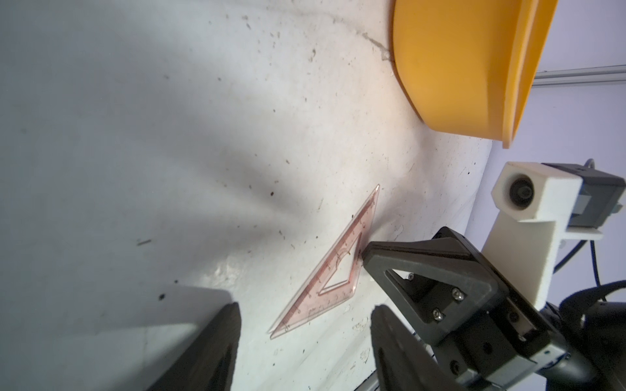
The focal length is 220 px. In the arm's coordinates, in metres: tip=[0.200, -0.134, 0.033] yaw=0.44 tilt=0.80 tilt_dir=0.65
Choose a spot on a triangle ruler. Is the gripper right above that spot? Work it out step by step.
Triangle ruler: pixel (316, 297)
Going straight down, the gripper lands at: (277, 290)
Offset right in the image ≈ 0.029 m
Offset up in the image ≈ -0.023 m
Image right, in the arm's axes = (cos(yaw), sin(yaw)) = (cos(0.44), sin(0.44)) = (0.905, 0.426)
Image up, in the arm's axes = (-sin(yaw), cos(yaw)) = (-0.426, 0.905)
Move = offset right * image right + offset up * image up = 0.029 * (0.905, 0.426) + (-0.023) * (-0.426, 0.905) = (0.036, -0.008) m
New position = tip + move = (0.200, -0.134) + (0.036, -0.008) = (0.236, -0.142) m
Distance to move = sqrt(0.036^2 + (-0.008)^2) = 0.037 m
Lined up (within 0.02 m)? 0.037 >= 0.02, so no
